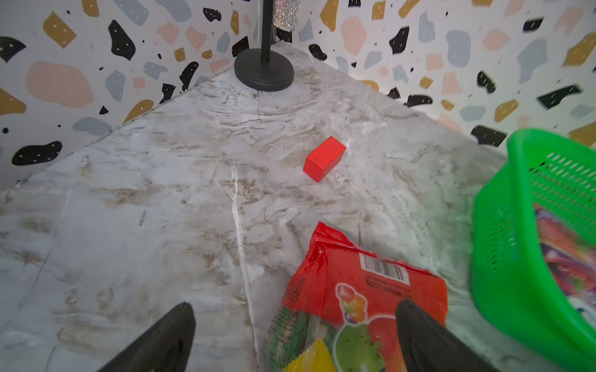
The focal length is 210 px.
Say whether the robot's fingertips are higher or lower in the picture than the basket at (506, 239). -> lower
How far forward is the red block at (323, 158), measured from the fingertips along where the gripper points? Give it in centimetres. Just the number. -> 20.1
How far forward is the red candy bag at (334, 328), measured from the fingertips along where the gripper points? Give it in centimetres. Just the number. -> 3.2
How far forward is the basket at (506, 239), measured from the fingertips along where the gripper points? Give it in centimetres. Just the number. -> 10.4
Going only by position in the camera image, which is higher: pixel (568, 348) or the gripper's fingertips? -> the gripper's fingertips
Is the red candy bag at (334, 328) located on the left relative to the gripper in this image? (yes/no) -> no
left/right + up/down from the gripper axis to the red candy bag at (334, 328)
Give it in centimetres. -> right by 2.9; down by 6.2
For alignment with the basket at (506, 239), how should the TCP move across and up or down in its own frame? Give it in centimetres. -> right by 21.1; down by 4.4
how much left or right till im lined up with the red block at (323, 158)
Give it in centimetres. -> right by 3.8
